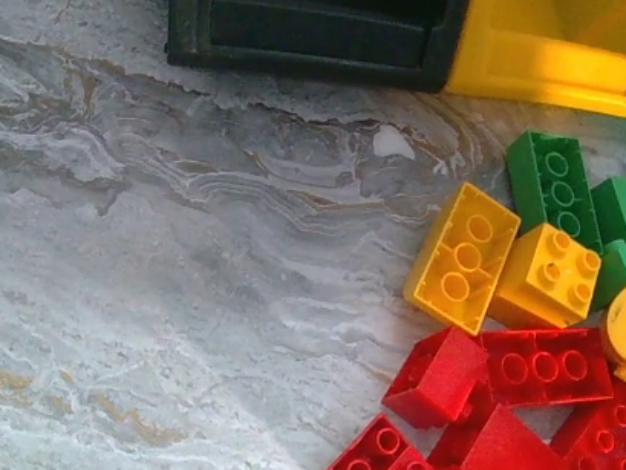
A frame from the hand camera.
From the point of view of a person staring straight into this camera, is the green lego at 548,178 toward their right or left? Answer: Left.
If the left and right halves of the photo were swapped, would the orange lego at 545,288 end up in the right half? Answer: No.
